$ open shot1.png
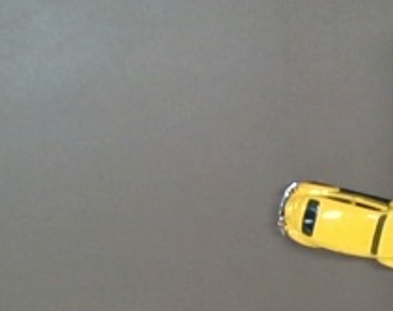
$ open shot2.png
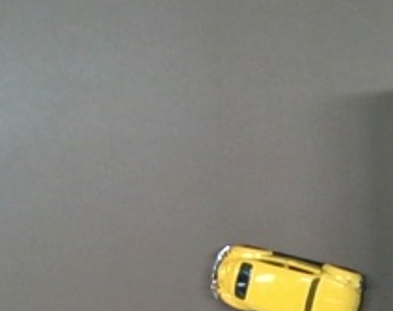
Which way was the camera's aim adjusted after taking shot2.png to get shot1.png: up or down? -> Down.
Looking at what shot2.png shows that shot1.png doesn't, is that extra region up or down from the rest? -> Up.
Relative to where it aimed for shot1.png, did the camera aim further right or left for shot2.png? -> Right.
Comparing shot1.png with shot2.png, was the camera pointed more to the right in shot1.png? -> No.
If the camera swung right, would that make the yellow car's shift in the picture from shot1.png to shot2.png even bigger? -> Yes.
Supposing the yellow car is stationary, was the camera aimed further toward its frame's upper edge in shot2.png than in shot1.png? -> Yes.
